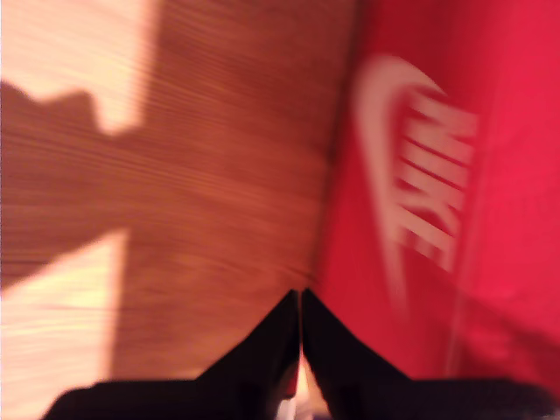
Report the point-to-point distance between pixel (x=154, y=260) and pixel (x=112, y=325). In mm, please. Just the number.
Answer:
38
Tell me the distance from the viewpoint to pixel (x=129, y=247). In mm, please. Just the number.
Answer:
201
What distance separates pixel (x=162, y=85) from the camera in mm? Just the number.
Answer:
200
